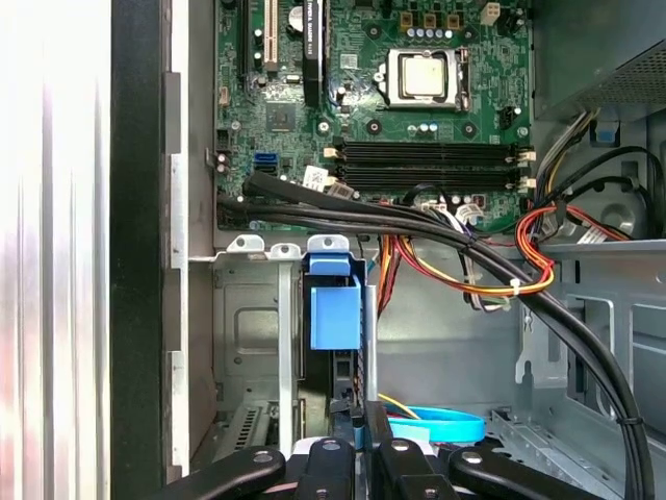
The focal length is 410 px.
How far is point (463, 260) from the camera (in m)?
0.270
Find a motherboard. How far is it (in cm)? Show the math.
Pixel: (357, 99)
Opposite edges: (216, 115), (530, 115)
Size in the image = 530 - 216 = 314 px
Physical size ≈ 24.5 cm
Depth = focal length * physical size / size in the image = 410 * 24.5 / 314 = 32.0 cm
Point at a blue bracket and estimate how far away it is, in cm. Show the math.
Pixel: (336, 306)
Opposite edges: (335, 253), (335, 349)
Size in the image = 349 - 253 = 96 px
Physical size ≈ 4.0 cm
Depth = focal length * physical size / size in the image = 410 * 4.0 / 96 = 17.1 cm
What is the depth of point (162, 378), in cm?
15.3
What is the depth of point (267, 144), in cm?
31.1
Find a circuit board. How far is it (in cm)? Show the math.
Pixel: (264, 117)
Opposite edges: (219, 97), (528, 97)
Size in the image = 528 - 219 = 309 px
Physical size ≈ 24.2 cm
Depth = focal length * physical size / size in the image = 410 * 24.2 / 309 = 32.1 cm
